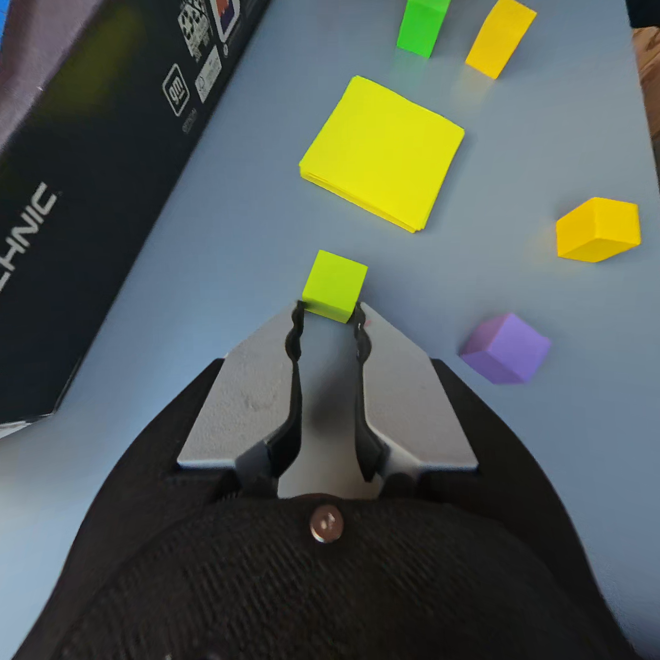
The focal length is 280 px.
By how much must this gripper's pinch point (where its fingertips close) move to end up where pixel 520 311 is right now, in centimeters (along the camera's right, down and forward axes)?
(11.4, 0.4, 1.3)

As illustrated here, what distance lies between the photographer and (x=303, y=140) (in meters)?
0.175

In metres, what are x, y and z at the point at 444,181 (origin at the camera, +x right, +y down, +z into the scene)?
(0.073, -0.095, 0.178)

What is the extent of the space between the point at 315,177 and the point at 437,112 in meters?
0.103

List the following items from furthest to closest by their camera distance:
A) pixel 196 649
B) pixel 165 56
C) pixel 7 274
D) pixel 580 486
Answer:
1. pixel 580 486
2. pixel 165 56
3. pixel 7 274
4. pixel 196 649

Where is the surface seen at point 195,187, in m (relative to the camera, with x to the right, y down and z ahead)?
(-0.079, -0.084, 0.163)

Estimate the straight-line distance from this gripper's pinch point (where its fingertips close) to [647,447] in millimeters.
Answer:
195

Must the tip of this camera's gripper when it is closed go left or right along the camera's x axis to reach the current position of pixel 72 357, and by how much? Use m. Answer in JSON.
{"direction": "left", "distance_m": 0.124}

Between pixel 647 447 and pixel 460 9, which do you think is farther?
pixel 460 9

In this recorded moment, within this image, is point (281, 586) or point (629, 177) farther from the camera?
point (629, 177)

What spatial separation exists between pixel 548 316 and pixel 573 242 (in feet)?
0.149

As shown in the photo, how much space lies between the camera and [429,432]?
0.230ft

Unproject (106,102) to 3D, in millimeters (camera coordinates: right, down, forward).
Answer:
(-88, -90, 109)

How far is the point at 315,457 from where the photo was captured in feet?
0.465

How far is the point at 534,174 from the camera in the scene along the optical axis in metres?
0.184

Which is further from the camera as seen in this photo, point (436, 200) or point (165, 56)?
point (436, 200)

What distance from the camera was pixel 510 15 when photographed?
17.4 cm

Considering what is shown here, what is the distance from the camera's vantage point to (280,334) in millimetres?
105

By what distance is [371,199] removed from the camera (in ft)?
0.531

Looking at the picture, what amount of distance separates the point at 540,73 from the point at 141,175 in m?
0.276

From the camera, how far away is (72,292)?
4.82 inches

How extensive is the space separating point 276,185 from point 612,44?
283mm

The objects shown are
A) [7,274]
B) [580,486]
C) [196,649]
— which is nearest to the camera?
[196,649]

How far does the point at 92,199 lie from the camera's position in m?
0.117

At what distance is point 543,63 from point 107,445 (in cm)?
37.0

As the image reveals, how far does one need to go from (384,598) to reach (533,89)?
296 mm

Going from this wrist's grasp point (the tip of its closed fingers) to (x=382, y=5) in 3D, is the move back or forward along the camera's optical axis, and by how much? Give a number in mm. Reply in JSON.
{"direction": "forward", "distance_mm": 48}
